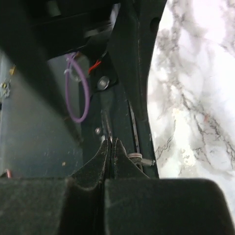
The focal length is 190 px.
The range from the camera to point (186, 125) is two hundred ninety-six millimetres.
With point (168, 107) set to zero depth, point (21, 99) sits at two hundred ninety-seven millimetres.
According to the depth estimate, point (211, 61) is two hundred ninety-five millimetres from the camera.
